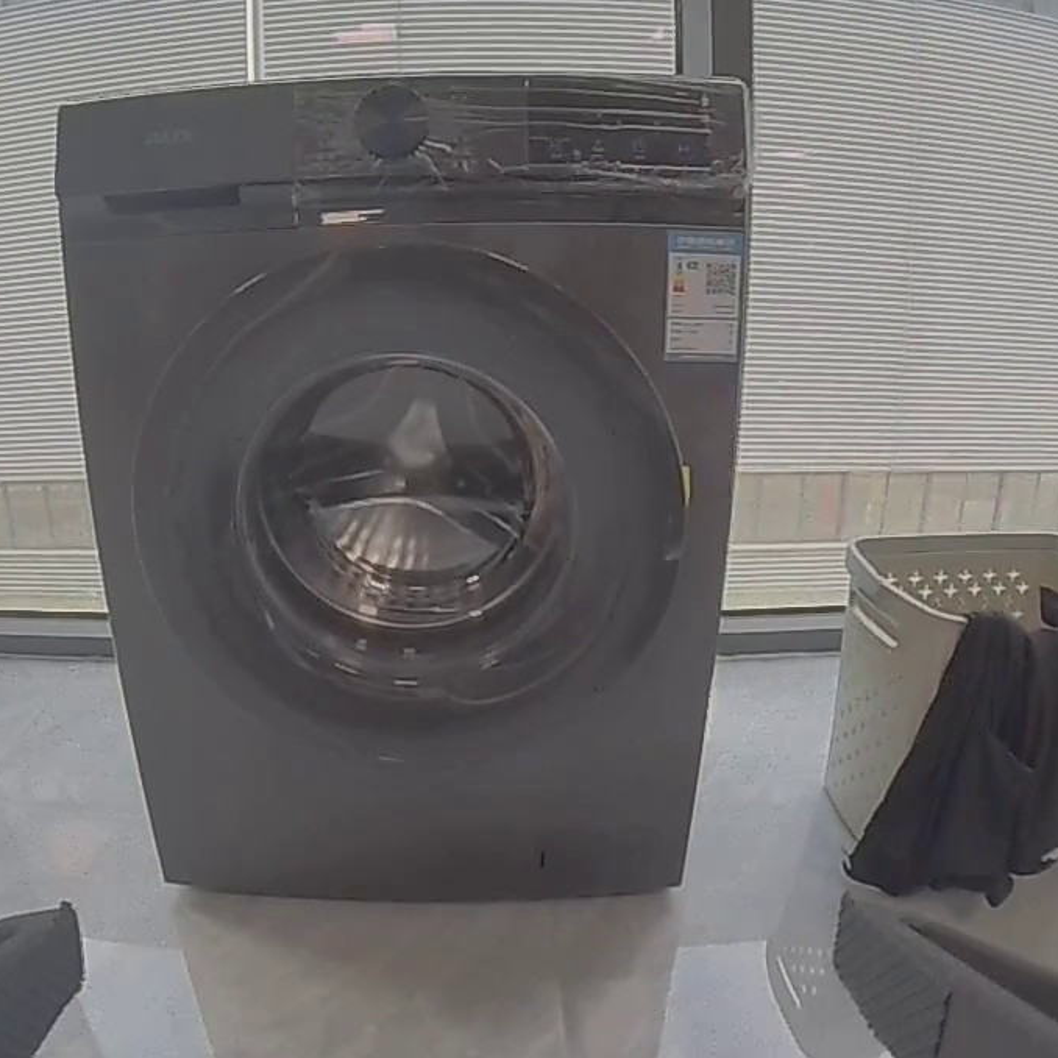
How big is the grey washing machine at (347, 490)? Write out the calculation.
Actual span ≈ 55.2 cm
Edge pixels: (92, 498), (730, 479)
Span in the image = √((730 − 92)² + (498 − 479)²) = 638 px
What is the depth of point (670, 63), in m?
1.10
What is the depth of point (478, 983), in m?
0.72
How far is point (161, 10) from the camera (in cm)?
110.0
